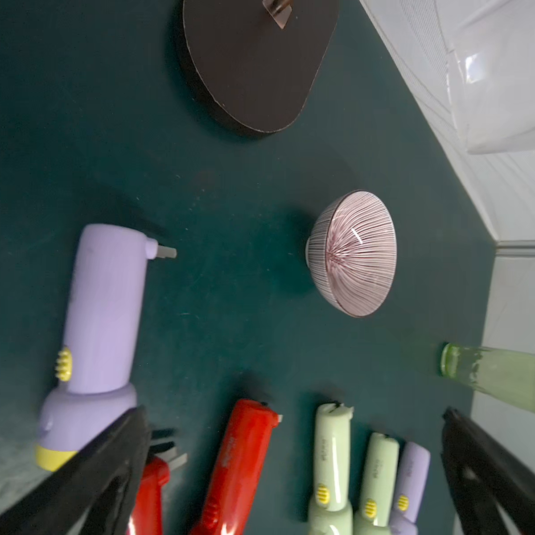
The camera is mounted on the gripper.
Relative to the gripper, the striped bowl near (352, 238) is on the right.
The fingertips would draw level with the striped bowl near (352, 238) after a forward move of 24 centimetres.
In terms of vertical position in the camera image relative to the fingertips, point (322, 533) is further down.
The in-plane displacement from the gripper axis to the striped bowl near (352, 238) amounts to 6 centimetres right and 4 centimetres down.
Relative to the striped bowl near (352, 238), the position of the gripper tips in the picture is lower.
